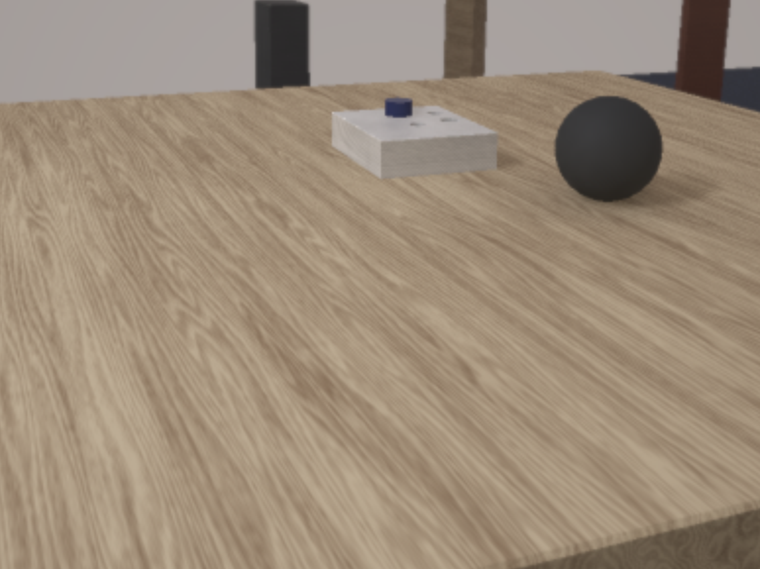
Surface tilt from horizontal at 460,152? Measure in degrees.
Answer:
90
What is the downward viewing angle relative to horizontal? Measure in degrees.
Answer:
20
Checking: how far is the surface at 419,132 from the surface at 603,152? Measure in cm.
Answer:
15.1
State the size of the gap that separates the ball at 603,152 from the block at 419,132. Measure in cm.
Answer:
6.5
